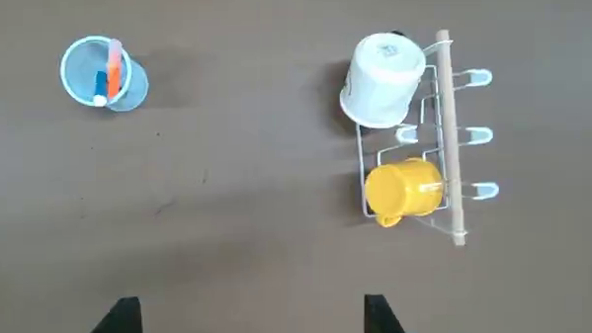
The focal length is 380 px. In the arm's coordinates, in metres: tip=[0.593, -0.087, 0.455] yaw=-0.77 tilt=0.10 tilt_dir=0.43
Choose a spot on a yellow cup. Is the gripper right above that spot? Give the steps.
Yellow cup: at (401, 189)
Where the gripper would land: (262, 191)
Gap right in the picture ≈ 0.163 m
Gap up in the picture ≈ 0.017 m
Picture right, in the arm's axes = (cos(yaw), sin(yaw)) = (cos(-0.77), sin(-0.77)) = (0.718, -0.696)
Picture up, in the arm's axes = (-sin(yaw), cos(yaw)) = (0.696, 0.718)
Move = gap right × picture right + gap up × picture up = 0.163 × (0.718, -0.696) + 0.017 × (0.696, 0.718) = (0.129, -0.101) m
Target = tip + move = (0.593, -0.087) + (0.129, -0.101) = (0.722, -0.188) m
Length of the move = √(0.129² + (-0.101)²) = 0.164 m
Lined up (within 0.02 m)? 0.164 ≥ 0.02, so no
